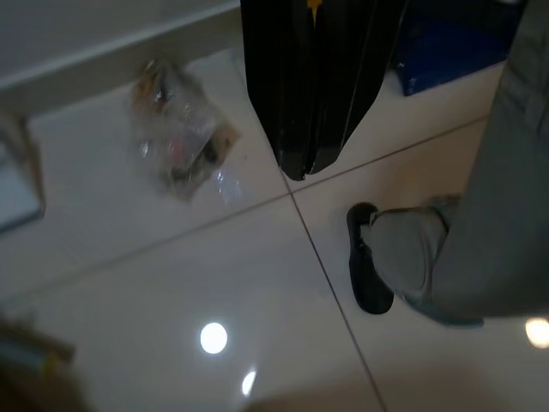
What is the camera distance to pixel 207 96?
625 millimetres

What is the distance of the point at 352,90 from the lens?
2.83 inches

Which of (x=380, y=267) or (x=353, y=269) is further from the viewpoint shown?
(x=353, y=269)

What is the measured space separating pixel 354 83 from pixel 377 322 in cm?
61.6

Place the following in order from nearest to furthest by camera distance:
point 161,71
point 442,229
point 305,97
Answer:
1. point 305,97
2. point 442,229
3. point 161,71

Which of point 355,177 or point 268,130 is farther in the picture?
point 355,177

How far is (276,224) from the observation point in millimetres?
629

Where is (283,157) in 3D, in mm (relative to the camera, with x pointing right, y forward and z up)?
(2, 87, 11)

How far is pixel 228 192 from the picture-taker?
62.6 centimetres

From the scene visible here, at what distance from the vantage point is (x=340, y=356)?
0.600 metres

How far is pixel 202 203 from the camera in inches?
24.42

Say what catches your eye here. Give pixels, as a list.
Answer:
- crinkled clear wrapper [181,137]
- tiled floor [172,274]

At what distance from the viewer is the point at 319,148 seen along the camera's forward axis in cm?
8.3

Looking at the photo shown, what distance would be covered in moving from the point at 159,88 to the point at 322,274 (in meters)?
0.436

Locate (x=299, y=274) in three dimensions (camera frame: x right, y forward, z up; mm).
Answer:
(45, 620, -129)

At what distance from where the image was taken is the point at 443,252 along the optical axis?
0.228 meters

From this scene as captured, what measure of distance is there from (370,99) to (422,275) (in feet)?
0.725
